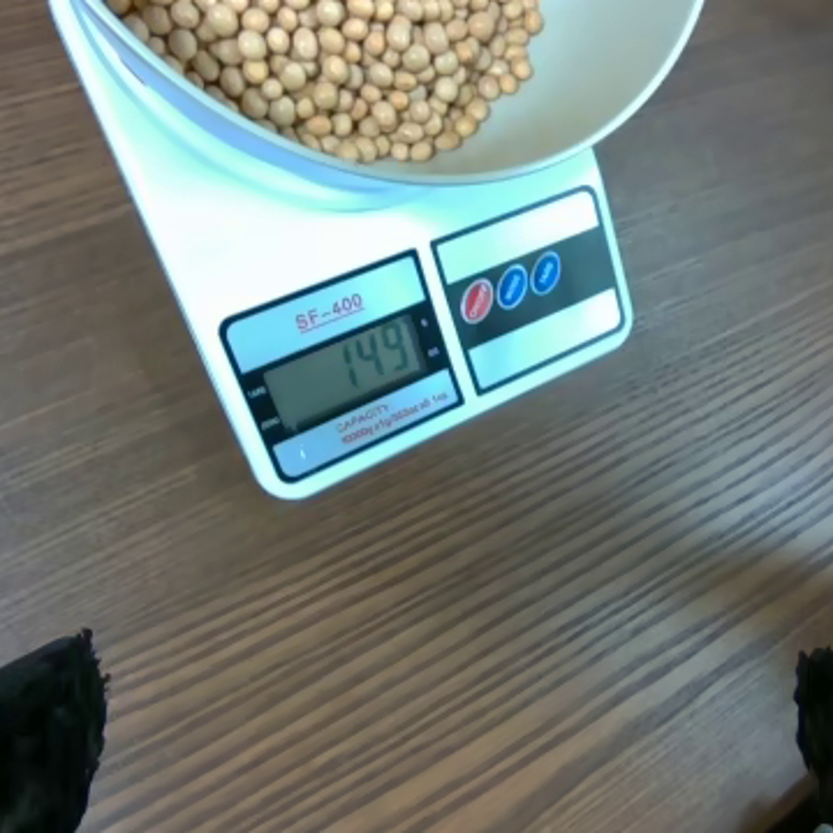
the scale near (392, 304) offset from gripper (L/R):
25 mm to the left.
the display near (345, 371) lateral offset from jaws:
39 mm to the left.
the scale near (392, 304) along-axis offset from the gripper tips:
164 mm.
